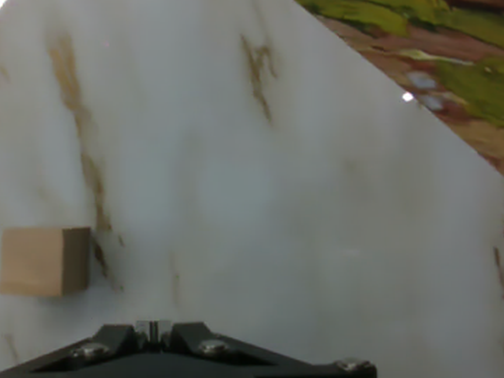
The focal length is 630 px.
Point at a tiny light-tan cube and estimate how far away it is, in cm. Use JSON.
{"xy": [42, 252], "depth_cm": 28.5}
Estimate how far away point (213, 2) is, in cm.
30.4
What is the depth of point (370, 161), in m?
0.281
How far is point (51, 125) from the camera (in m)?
0.319
